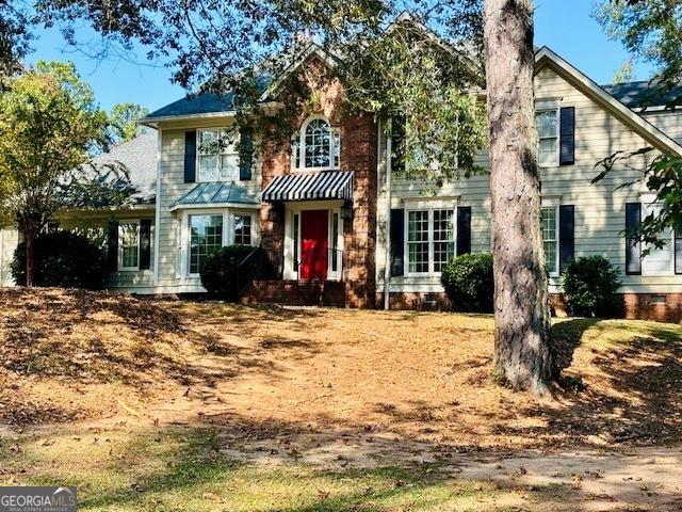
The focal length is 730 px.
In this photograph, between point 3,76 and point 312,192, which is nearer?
point 3,76

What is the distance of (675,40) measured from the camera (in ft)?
61.6

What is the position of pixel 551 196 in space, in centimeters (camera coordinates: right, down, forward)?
(568, -160, 1970)

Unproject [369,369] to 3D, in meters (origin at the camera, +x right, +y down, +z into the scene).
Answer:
(0.43, 1.72, 11.08)

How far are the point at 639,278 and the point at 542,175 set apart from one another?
372 centimetres

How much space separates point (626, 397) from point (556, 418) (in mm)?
1952

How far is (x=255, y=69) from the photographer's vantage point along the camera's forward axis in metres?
15.4

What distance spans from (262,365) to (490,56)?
18.4 feet

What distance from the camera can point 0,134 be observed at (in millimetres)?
20578

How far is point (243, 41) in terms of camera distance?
14.7 m

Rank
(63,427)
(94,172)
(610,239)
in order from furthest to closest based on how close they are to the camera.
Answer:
(94,172) → (610,239) → (63,427)

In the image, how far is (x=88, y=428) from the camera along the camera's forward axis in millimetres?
7320

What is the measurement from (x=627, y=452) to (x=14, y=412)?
6.47 m

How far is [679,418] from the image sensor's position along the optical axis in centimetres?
976

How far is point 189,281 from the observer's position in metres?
22.2

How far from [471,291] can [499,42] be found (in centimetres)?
946

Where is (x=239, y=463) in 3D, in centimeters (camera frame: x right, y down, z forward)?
(-85, 172, 607)

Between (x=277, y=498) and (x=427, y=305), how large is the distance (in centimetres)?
1550

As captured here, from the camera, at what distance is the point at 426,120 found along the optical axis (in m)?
15.2

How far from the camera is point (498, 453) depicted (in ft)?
23.5

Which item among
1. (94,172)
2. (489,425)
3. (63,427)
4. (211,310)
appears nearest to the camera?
(63,427)

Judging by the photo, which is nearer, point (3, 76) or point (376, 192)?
point (3, 76)

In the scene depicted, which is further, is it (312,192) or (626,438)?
(312,192)
